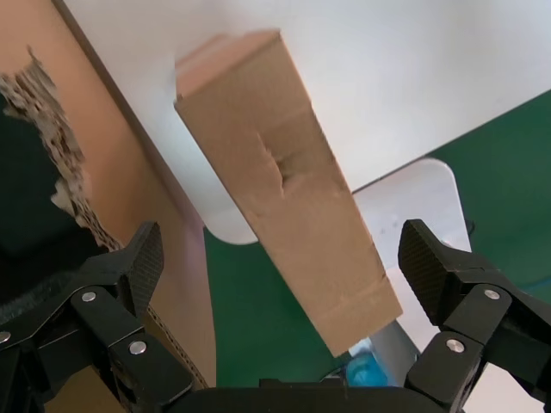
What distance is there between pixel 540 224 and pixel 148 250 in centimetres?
195.9

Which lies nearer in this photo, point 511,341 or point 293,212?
point 511,341

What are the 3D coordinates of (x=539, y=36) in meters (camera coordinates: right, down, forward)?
(0.302, -0.196, 0.450)

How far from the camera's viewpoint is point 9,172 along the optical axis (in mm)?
410

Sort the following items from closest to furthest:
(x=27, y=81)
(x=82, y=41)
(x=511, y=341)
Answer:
(x=511, y=341), (x=27, y=81), (x=82, y=41)

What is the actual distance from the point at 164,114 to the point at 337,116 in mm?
191

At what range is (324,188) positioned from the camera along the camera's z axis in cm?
18.5

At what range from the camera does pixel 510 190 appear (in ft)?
5.227

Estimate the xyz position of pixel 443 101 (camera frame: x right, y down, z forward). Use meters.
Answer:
(0.197, -0.123, 0.454)

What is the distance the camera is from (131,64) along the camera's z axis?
1.175 feet

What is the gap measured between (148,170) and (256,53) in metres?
0.248

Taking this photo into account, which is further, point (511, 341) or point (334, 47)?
point (334, 47)

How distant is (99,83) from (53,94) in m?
0.175

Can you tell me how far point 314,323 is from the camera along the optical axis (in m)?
0.219

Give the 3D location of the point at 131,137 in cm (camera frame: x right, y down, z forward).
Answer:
(-14.5, -7.0, 36.8)

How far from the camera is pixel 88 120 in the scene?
0.265 m

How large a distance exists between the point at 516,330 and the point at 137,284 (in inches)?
4.46

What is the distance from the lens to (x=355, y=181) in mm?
467

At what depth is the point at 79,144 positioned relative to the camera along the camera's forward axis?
0.196 meters

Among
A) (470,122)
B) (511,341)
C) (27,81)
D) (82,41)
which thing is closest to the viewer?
(511,341)

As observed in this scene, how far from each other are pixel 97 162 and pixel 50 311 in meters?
0.169

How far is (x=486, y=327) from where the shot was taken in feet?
0.311

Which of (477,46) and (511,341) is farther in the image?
(477,46)
